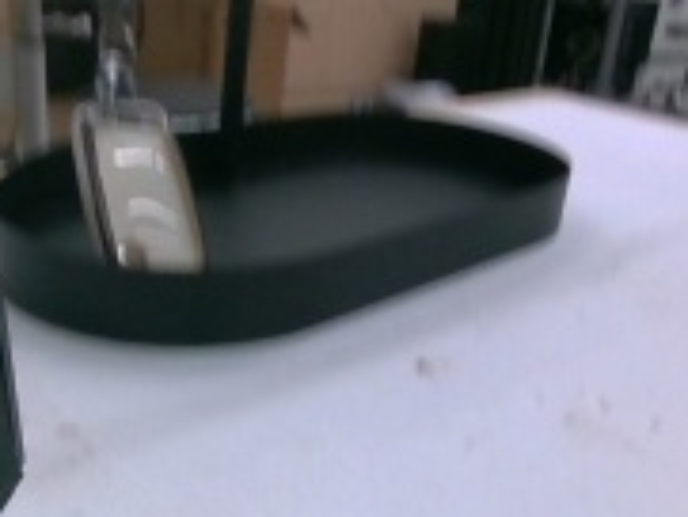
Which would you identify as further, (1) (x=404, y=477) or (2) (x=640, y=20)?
(2) (x=640, y=20)

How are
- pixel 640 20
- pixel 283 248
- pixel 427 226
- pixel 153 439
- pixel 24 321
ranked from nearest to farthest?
pixel 153 439 → pixel 24 321 → pixel 427 226 → pixel 283 248 → pixel 640 20

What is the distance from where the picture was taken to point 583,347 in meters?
0.301

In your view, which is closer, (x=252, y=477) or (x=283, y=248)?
(x=252, y=477)

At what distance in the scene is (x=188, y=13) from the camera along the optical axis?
7.086 ft

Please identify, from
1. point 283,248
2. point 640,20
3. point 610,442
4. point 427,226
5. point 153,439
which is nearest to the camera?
point 153,439

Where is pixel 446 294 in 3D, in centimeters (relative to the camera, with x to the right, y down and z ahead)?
(4.1, 1.5, 33.2)

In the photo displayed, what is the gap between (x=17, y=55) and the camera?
183.9 centimetres

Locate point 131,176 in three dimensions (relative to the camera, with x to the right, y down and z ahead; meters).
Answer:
(-0.076, -0.029, 0.293)

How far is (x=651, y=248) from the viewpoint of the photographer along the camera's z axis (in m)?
0.407

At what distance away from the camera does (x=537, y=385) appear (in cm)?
27.3

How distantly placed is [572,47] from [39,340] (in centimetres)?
388.5

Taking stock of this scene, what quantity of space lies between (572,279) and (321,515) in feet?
0.641

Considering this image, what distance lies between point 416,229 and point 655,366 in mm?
99

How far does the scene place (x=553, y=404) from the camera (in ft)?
0.859

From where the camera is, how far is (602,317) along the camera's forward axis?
0.326 meters

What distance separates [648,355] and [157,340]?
0.174m

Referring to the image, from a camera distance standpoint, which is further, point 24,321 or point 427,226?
point 427,226

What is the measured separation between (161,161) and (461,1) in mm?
3406

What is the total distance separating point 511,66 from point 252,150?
4.579 ft

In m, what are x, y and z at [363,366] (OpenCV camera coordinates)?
(0.006, 0.036, 0.272)

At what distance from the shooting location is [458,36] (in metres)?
3.230

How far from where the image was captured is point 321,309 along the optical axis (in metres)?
0.290
